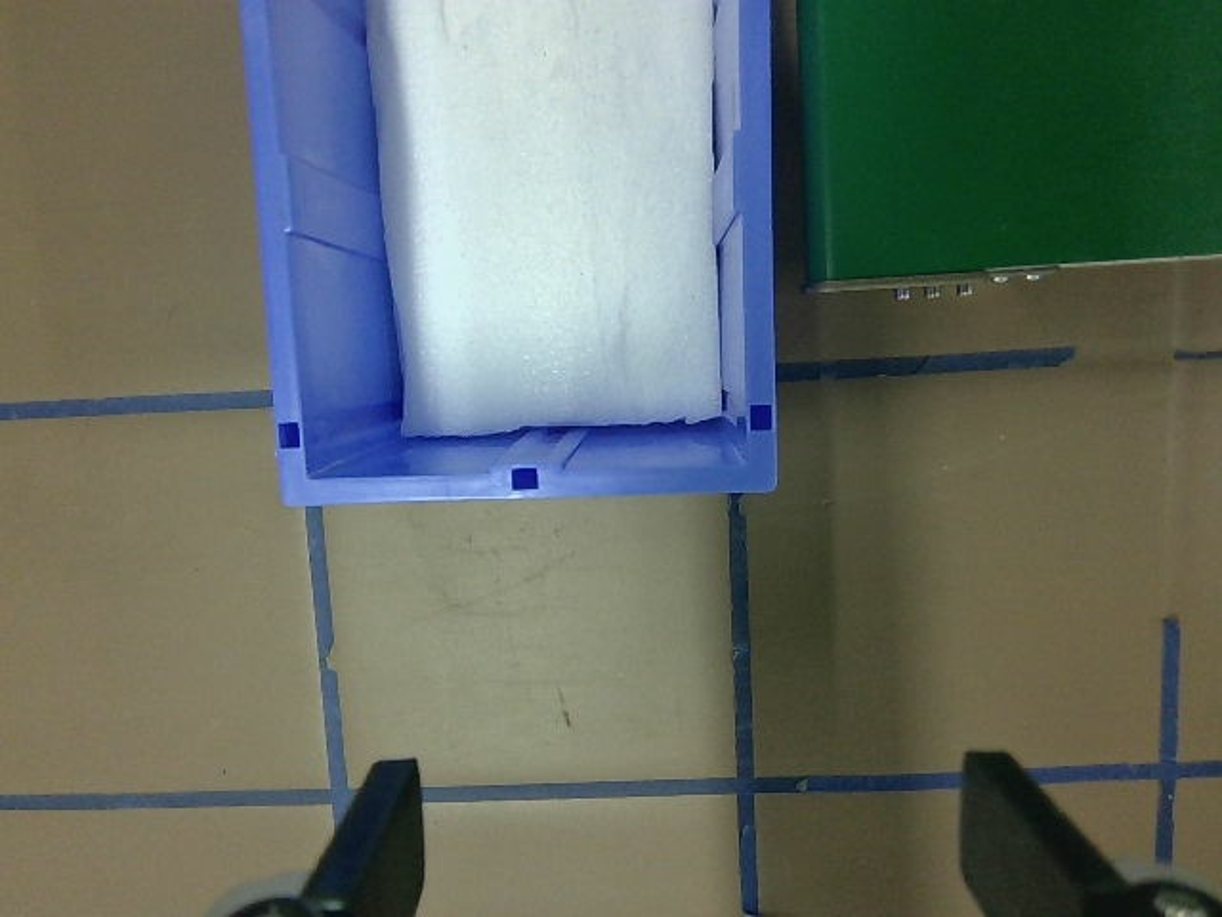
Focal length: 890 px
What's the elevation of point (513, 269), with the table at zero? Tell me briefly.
Its height is 0.034 metres.

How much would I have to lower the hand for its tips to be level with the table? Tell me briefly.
The drop is 0.336 metres.

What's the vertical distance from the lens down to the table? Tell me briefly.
It's 0.488 metres up.

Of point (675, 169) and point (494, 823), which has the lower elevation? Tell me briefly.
It's point (494, 823).

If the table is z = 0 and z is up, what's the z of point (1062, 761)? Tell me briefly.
It's 0.000 metres up.

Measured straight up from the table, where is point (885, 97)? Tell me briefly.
Its height is 0.073 metres.

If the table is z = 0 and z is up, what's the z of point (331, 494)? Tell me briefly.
Its height is 0.141 metres.

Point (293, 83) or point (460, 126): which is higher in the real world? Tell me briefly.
It's point (293, 83).

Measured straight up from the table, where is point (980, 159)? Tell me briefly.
Its height is 0.073 metres.

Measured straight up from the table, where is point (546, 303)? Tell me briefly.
Its height is 0.034 metres.

